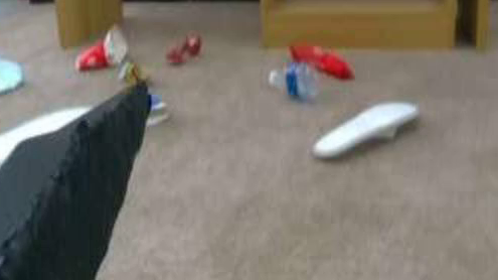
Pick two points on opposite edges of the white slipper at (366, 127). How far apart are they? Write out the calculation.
Real span ~ 22.0 cm
Endpoints: (314, 145), (417, 110)
Apparent span = sqrt((417 - 314)**2 + (145 - 110)**2) = 109 px
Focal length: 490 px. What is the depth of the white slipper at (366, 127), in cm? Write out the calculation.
Depth = focal length * real span / apparent span = 490 * 22.0 / 109 = 98.9 cm
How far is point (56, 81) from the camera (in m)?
1.32
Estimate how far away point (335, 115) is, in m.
1.05
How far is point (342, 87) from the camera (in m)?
1.19
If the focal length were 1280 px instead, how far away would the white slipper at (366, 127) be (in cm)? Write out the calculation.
Depth = focal length * real span / apparent span = 1280 * 22.0 / 109 = 258.3 cm
